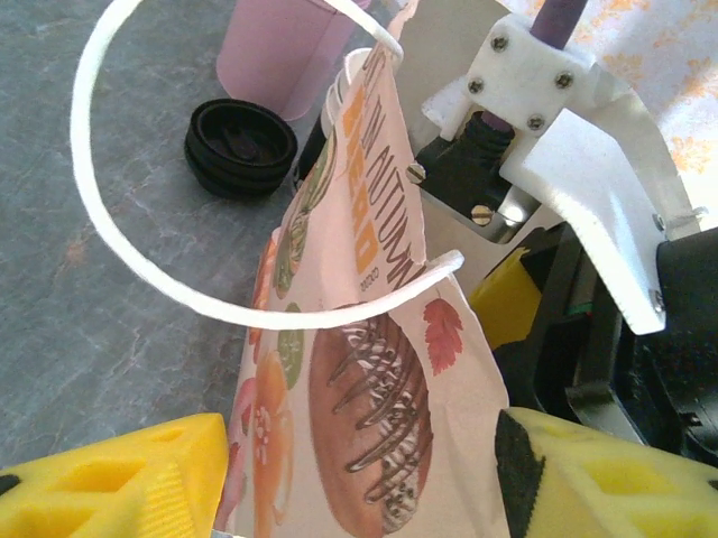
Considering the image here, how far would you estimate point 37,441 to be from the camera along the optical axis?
10.26 inches

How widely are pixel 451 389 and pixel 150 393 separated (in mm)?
256

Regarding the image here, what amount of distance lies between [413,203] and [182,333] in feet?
0.836

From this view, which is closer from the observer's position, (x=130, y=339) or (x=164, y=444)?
(x=164, y=444)

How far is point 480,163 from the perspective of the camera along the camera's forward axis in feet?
0.340

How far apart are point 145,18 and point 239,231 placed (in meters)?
0.243

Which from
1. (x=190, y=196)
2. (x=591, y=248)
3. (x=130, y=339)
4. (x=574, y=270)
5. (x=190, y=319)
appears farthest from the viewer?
(x=190, y=196)

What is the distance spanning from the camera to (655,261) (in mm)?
116

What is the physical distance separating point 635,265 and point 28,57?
1.476 ft

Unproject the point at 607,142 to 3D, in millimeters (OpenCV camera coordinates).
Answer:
(74, -37, 128)

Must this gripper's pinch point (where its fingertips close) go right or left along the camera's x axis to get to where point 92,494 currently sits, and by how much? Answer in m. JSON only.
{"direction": "left", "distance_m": 0.038}

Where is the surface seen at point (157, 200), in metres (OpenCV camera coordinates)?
(-0.161, -0.057, 0.360)

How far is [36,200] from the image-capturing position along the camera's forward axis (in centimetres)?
31.4

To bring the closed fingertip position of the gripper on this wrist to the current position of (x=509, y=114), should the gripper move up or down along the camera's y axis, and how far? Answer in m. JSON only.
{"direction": "up", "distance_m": 0.069}

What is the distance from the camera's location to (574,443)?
73 mm

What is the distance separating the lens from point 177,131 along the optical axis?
0.396 meters

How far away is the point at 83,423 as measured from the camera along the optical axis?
0.275 meters

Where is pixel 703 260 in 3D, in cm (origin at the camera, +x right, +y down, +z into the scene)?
(8.7, -0.2, 10.8)

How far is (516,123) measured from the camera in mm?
98

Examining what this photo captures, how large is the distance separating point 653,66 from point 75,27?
657 millimetres

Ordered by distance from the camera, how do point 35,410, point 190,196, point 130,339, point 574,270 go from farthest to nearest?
1. point 190,196
2. point 130,339
3. point 35,410
4. point 574,270

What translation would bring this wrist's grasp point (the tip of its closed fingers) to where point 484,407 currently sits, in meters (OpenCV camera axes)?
(0.030, -0.002, 0.011)

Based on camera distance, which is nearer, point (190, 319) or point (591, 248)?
point (591, 248)

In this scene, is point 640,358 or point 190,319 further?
point 190,319

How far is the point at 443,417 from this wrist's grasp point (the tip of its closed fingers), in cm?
2.8

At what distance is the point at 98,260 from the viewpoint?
319mm

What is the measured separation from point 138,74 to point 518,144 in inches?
16.13
